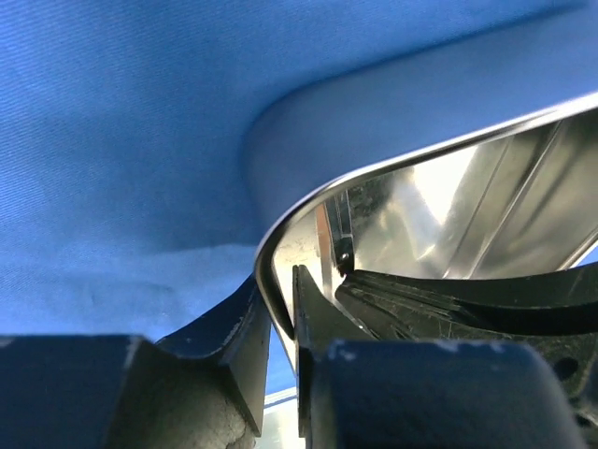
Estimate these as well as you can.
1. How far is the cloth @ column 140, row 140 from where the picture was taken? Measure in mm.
~102 millimetres
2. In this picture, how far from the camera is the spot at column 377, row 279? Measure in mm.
~179 millimetres
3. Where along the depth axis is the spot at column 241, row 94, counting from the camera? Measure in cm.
~10.3 centimetres
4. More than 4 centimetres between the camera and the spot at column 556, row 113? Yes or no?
yes
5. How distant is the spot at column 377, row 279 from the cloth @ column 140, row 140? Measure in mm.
~124 millimetres
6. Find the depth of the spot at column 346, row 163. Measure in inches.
~3.6 inches
